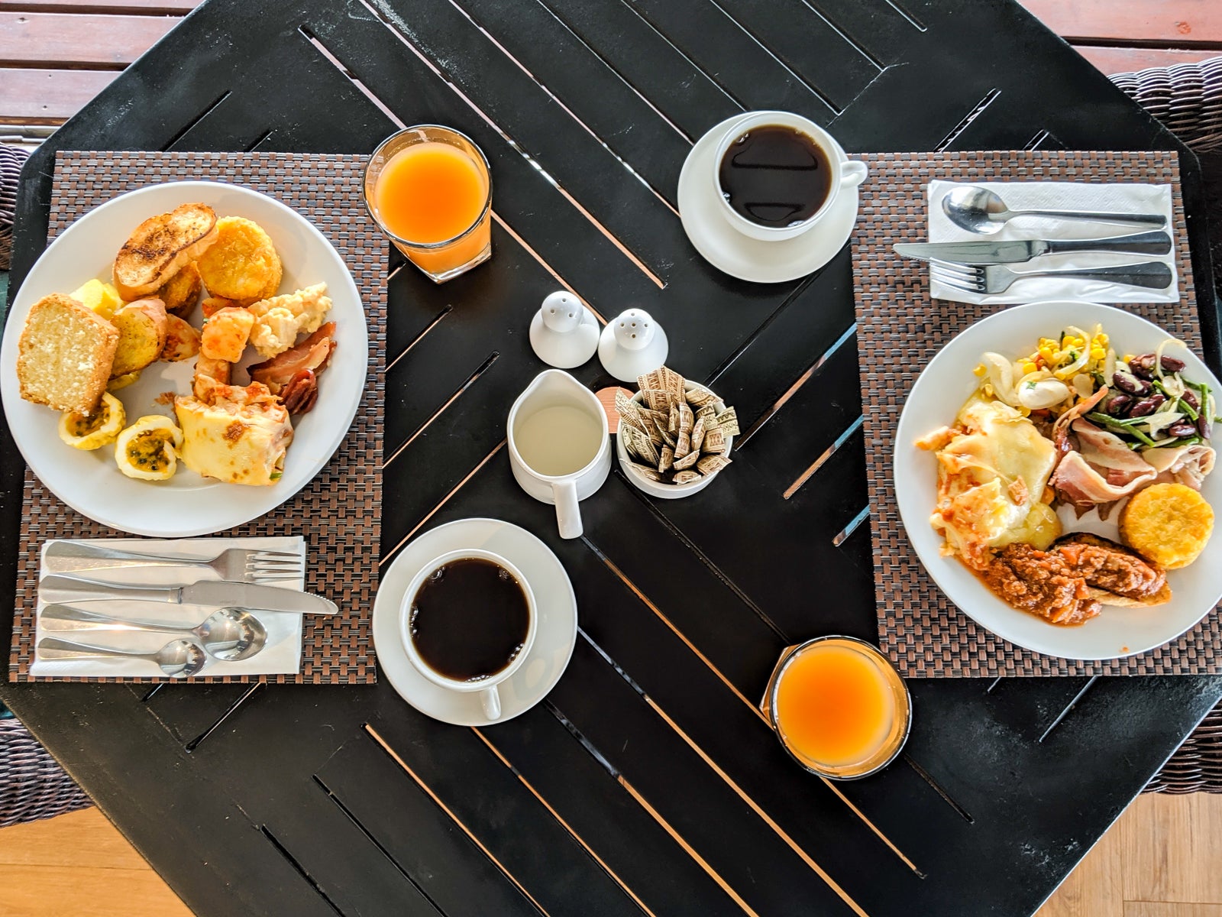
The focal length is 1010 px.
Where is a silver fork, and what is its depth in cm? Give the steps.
Pixel: (218, 564)
Opposite edges: (46, 556), (301, 566)
Apparent span = √((301 − 46)² + (566 − 556)²) = 255 px
Real span ≈ 20.1 cm
Distance = focal length × real span ÷ apparent span = 1010 × 20.1 ÷ 255 = 79.6 cm
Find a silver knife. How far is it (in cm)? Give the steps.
Pixel: (187, 596)
Opposite edges: (38, 588), (334, 603)
Apparent span = √((334 − 38)² + (603 − 588)²) = 296 px
Real span ≈ 23.2 cm
Distance = focal length × real span ÷ apparent span = 1010 × 23.2 ÷ 296 = 79.2 cm
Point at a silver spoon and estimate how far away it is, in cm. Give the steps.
Pixel: (214, 630)
Opposite edges: (40, 615), (266, 637)
Apparent span = √((266 − 40)² + (637 − 615)²) = 227 px
Real span ≈ 17.8 cm
Distance = focal length × real span ÷ apparent span = 1010 × 17.8 ÷ 227 = 79.2 cm
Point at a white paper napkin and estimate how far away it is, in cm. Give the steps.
Pixel: (171, 614)
Opposite edges: (37, 626), (303, 587)
Apparent span = √((303 − 37)² + (626 − 587)²) = 269 px
Real span ≈ 21.2 cm
Distance = focal length × real span ÷ apparent span = 1010 × 21.2 ÷ 269 = 79.6 cm
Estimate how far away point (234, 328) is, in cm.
77.9
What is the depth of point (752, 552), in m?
0.830
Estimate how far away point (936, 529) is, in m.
0.788
